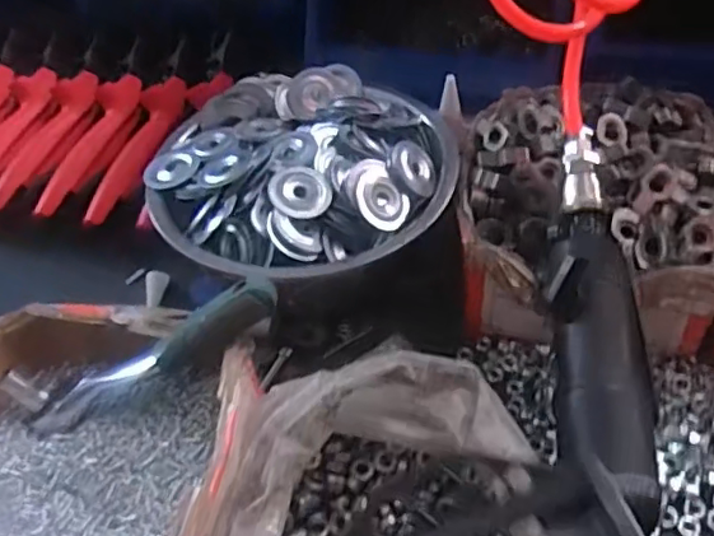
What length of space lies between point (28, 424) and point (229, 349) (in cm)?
11.8

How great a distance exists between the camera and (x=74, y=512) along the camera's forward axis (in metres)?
0.349

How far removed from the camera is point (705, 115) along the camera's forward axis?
0.444 metres

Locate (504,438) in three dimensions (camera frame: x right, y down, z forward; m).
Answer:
(0.063, 0.073, 0.308)

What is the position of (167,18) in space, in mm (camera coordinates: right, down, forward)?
(-156, -205, 591)

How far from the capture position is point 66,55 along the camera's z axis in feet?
1.910

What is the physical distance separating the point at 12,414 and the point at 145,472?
8.3 centimetres

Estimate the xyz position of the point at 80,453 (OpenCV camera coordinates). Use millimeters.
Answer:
(-141, 94, 363)

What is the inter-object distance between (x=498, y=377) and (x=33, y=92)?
425 mm

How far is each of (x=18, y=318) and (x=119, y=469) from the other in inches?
3.71

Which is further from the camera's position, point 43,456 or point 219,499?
point 43,456

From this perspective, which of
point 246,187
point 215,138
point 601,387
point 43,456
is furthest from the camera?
point 215,138

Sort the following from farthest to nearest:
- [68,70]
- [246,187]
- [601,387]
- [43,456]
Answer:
1. [68,70]
2. [246,187]
3. [43,456]
4. [601,387]

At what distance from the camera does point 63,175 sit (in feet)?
1.720

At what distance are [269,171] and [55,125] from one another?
0.768 feet

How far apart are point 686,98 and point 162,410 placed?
1.192 feet

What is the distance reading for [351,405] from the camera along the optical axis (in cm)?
33.5

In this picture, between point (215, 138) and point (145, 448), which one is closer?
point (145, 448)

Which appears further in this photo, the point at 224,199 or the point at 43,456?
the point at 224,199

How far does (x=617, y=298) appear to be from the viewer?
0.339m

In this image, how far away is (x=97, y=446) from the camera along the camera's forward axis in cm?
36.6

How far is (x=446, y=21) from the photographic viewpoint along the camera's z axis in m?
0.598

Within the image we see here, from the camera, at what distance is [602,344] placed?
1.094 feet
